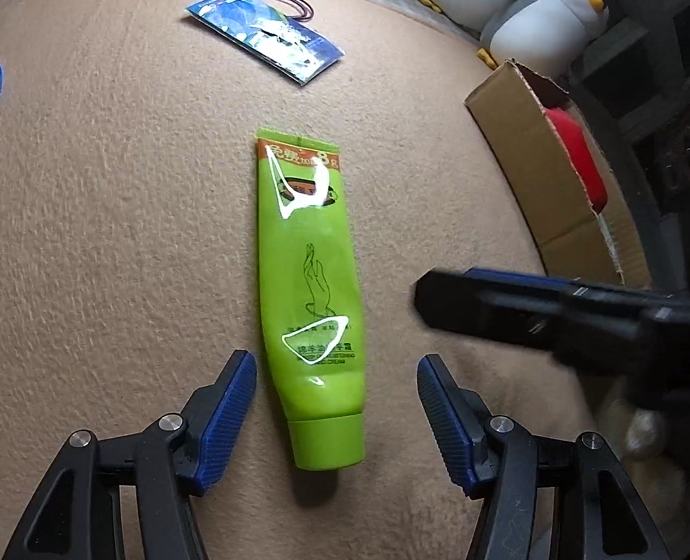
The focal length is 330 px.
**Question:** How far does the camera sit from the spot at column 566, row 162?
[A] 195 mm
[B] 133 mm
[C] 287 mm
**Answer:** A

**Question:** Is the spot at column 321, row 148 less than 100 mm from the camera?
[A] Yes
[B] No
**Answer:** B

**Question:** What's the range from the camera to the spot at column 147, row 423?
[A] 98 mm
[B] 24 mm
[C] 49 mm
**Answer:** A

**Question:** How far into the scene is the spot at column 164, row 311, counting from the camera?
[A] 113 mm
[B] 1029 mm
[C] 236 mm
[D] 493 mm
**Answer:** A

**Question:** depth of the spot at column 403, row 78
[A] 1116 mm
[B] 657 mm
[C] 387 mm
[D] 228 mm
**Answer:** D

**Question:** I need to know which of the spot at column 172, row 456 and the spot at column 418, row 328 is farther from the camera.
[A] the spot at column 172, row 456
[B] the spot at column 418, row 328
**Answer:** B

